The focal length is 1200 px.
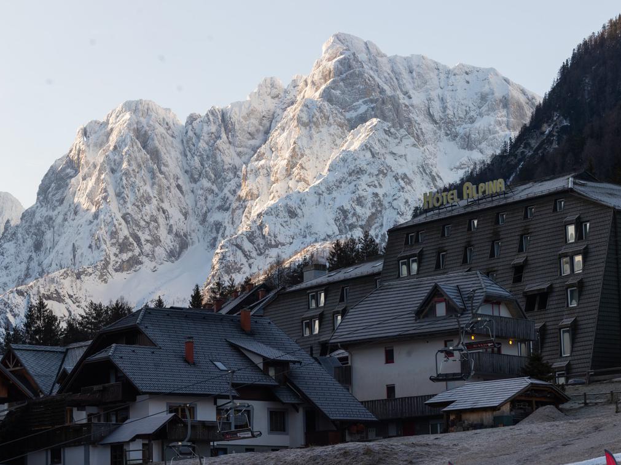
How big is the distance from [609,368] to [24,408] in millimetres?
37842

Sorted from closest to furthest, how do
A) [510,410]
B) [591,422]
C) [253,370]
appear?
[591,422], [510,410], [253,370]

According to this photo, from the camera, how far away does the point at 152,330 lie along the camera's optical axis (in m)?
77.4

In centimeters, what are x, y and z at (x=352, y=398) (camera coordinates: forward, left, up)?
(7754, -271, -1077)

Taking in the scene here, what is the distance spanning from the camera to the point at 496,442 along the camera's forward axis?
51.0 meters

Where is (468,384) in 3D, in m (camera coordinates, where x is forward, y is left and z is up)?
(68.59, -9.06, -8.73)

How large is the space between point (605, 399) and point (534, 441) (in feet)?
64.3

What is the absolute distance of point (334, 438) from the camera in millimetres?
74300

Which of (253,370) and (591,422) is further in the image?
(253,370)

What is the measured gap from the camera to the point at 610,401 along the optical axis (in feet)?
213

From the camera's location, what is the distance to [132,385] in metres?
70.6

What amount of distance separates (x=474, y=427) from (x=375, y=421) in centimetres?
1499

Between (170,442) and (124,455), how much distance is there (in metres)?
2.69

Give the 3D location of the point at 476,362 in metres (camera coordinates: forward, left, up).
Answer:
(76.26, -10.62, -8.33)

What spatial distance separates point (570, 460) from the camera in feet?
134

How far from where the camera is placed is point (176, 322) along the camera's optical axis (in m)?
79.4

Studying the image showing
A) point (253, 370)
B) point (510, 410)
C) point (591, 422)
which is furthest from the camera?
point (253, 370)

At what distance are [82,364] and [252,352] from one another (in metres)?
11.0

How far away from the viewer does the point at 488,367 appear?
7725 centimetres

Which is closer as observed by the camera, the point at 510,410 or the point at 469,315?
the point at 510,410

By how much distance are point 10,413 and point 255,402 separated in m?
15.0

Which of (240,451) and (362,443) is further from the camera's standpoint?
(240,451)

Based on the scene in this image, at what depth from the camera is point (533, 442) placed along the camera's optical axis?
48.8 meters
